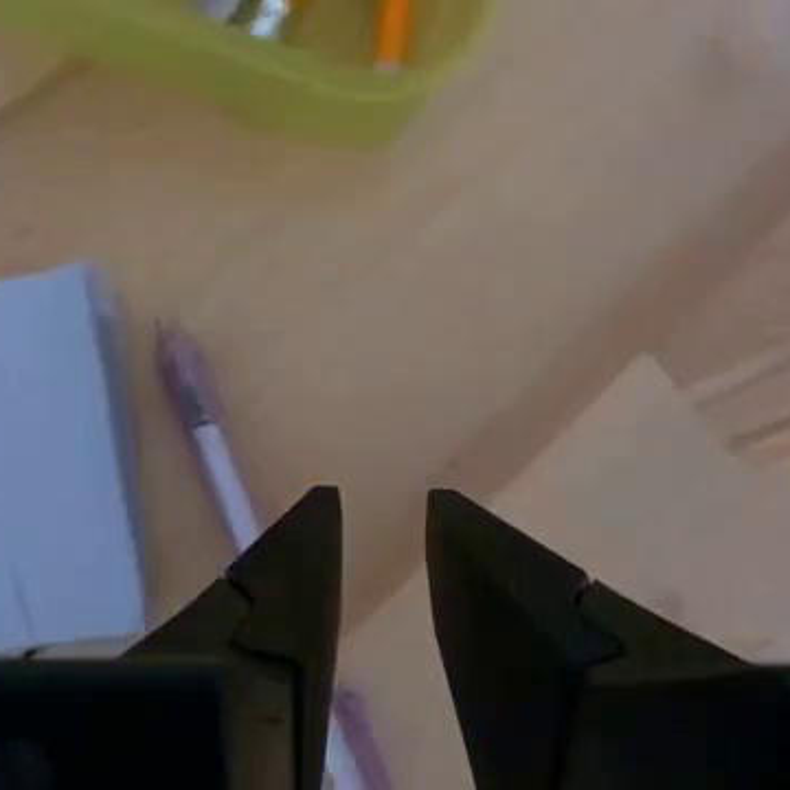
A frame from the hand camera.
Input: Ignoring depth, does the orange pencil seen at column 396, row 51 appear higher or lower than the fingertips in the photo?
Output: higher
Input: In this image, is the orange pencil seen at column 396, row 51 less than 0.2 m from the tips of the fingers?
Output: yes
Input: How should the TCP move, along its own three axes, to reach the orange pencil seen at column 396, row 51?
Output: right by 0.006 m, then up by 0.075 m, then forward by 0.081 m
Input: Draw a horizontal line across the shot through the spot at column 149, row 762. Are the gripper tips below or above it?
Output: above
